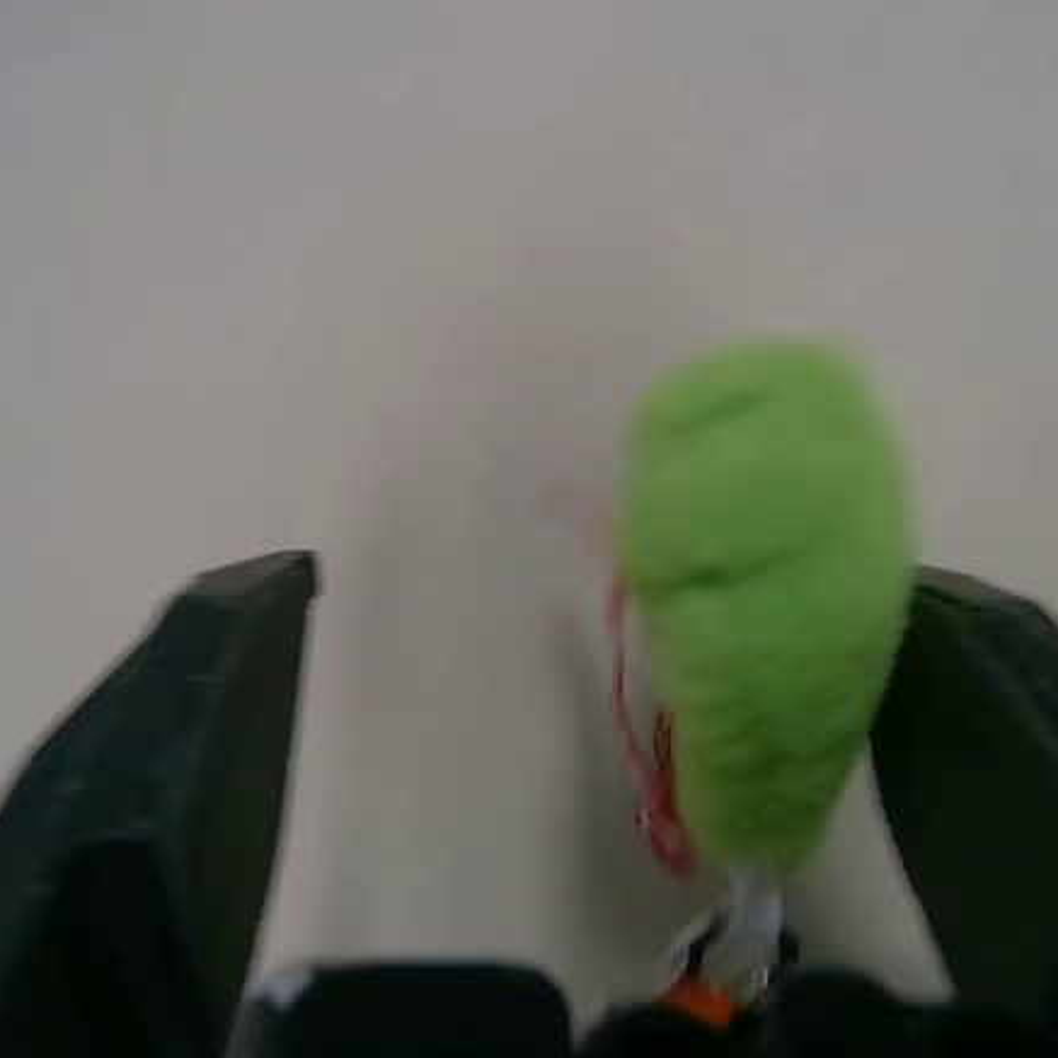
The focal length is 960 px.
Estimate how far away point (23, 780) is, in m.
0.07
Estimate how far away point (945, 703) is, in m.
0.08
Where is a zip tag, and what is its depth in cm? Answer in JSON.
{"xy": [768, 596], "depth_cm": 7.5}
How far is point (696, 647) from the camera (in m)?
0.08
